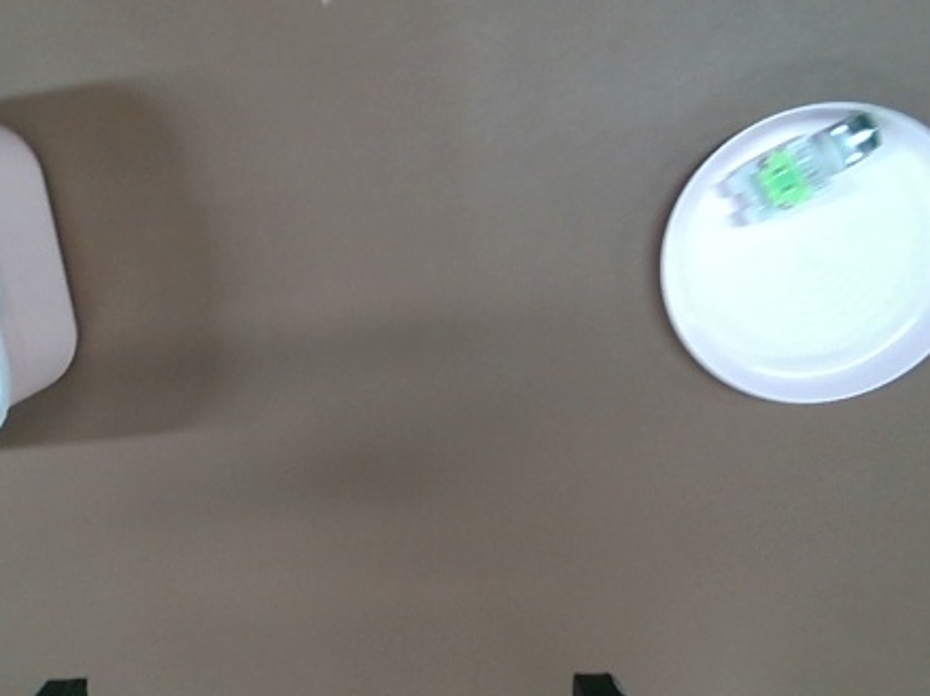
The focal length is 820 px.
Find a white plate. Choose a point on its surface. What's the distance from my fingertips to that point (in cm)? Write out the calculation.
Where the fingertips would meet: pixel (330, 692), depth ≈ 16.4 cm
White plate: pixel (807, 306), depth ≈ 52.7 cm
Forward = object depth - fingertip depth = 52.7 - 16.4 = 36.3 cm
Right of the fingertips ≈ 28.4 cm
Down from the fingertips ≈ -11.6 cm
Total distance = sqrt(forward^2 + right^2 + down^2) = sqrt(36.3^2 + 28.4^2 + (-11.6)^2) = 47.5 cm
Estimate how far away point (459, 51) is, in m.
0.531
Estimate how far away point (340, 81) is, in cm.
54.9
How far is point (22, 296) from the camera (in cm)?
53.2
